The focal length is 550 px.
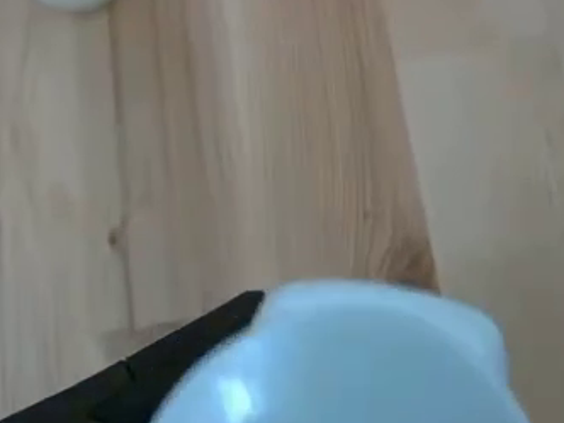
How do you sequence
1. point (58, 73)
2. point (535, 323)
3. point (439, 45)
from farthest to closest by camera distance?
1. point (58, 73)
2. point (439, 45)
3. point (535, 323)

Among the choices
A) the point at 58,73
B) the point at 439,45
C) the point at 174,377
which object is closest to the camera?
the point at 174,377

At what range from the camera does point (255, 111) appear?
0.511 ft

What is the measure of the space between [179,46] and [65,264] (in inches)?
2.68

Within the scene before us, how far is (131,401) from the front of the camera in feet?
0.219

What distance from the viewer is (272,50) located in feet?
0.526

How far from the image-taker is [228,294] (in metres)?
0.143

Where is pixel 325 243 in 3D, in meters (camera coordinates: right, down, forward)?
(0.012, 0.008, 0.142)

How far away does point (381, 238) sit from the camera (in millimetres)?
139

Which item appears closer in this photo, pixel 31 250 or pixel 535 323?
pixel 535 323

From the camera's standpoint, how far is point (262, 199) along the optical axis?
149mm

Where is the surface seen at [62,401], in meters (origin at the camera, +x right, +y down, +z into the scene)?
(-0.025, 0.022, 0.068)

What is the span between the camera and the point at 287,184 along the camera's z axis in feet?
0.486

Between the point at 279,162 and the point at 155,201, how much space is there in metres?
0.035

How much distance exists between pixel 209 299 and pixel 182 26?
81 mm

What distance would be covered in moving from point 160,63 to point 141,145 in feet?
0.083

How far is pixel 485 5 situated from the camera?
0.151 metres

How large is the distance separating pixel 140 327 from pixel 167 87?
0.067 meters

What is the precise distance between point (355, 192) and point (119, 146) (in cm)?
6.7

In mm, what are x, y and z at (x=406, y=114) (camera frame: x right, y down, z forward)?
(34, -26, 147)

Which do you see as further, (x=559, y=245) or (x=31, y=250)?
(x=31, y=250)

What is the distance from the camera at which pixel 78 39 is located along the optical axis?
173 mm
